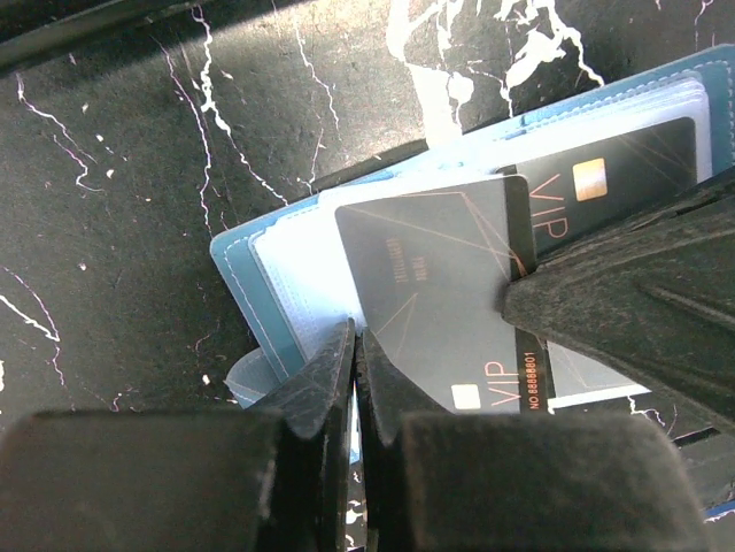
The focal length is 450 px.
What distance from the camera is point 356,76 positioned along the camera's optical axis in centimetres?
12.3

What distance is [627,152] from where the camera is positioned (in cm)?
12.6

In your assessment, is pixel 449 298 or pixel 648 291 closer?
pixel 648 291

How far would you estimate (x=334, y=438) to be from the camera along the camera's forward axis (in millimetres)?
71

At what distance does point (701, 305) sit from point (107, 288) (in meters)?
0.155

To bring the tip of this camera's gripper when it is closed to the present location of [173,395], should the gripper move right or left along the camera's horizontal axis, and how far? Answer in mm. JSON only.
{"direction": "left", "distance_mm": 61}

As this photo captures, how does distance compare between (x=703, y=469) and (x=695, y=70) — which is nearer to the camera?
(x=695, y=70)

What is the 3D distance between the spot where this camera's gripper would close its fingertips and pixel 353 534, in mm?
110

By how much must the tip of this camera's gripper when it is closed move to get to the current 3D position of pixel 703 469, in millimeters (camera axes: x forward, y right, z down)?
(92, 188, 84)

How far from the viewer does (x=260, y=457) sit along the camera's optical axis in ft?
0.111

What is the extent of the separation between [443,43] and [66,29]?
3.74 inches

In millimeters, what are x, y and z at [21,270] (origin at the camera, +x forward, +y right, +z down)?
(126, -96, -2)

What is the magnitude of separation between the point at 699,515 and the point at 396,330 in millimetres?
117

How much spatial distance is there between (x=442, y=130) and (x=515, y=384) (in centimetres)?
8.6

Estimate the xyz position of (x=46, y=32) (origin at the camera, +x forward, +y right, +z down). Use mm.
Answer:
(105, -74, -58)

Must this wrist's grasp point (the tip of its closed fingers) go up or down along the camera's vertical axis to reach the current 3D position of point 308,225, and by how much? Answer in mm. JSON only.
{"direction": "up", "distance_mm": 34}

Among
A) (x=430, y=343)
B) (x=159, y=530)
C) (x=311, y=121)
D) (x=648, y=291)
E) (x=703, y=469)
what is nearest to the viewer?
(x=159, y=530)

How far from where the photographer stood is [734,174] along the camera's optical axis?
10.2 cm

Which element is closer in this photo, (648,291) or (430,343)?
(648,291)

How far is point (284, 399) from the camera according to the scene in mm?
86

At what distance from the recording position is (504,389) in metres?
0.153

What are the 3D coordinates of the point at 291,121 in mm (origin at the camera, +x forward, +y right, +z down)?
(124, -19, -44)

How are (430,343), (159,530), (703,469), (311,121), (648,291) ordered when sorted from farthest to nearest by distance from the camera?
(703,469)
(430,343)
(311,121)
(648,291)
(159,530)

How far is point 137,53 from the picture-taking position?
110 mm

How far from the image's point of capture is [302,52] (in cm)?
11.8

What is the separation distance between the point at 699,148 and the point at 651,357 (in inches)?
2.49

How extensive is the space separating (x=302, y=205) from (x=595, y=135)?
0.085 m
